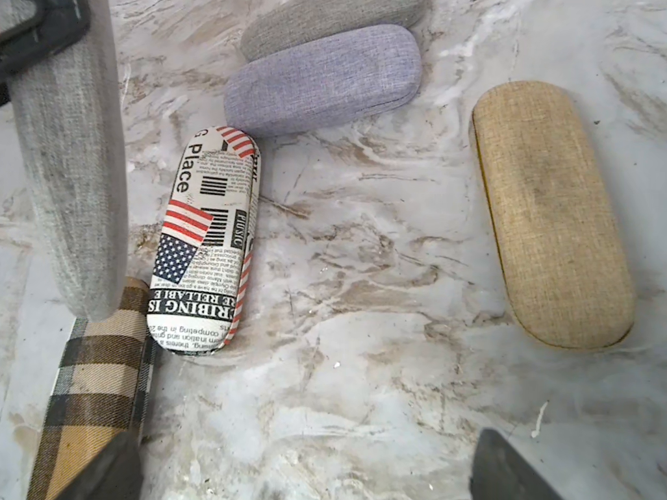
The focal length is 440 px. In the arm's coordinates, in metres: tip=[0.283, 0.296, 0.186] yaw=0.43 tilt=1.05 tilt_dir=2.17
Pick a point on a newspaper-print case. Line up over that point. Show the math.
Newspaper-print case: at (200, 277)
Spot straight below the gripper: (397, 484)
Gap right in the picture ≈ -0.113 m
Gap up in the picture ≈ 0.108 m
Picture right, in the arm's axes = (cos(yaw), sin(yaw)) = (cos(0.43), sin(0.43)) = (0.909, 0.417)
Picture up, in the arm's axes = (-sin(yaw), cos(yaw)) = (-0.417, 0.909)
Move = gap right * picture right + gap up * picture up = -0.113 * (0.909, 0.417) + 0.108 * (-0.417, 0.909) = (-0.148, 0.051) m
New position = tip + move = (0.283, 0.296) + (-0.148, 0.051) = (0.135, 0.347) m
Distance to move = sqrt((-0.148)^2 + 0.051^2) = 0.157 m
Lined up before moving (within 0.02 m)? 0.157 >= 0.02, so no
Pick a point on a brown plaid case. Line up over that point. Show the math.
Brown plaid case: at (96, 407)
Spot straight below the gripper: (397, 484)
Gap right in the picture ≈ -0.167 m
Gap up in the picture ≈ 0.036 m
Picture right, in the arm's axes = (cos(yaw), sin(yaw)) = (cos(0.43), sin(0.43)) = (0.909, 0.417)
Picture up, in the arm's axes = (-sin(yaw), cos(yaw)) = (-0.417, 0.909)
Move = gap right * picture right + gap up * picture up = -0.167 * (0.909, 0.417) + 0.036 * (-0.417, 0.909) = (-0.167, -0.037) m
New position = tip + move = (0.283, 0.296) + (-0.167, -0.037) = (0.116, 0.259) m
Distance to move = sqrt((-0.167)^2 + (-0.037)^2) = 0.171 m
Lined up before moving (within 0.02 m)? 0.171 >= 0.02, so no
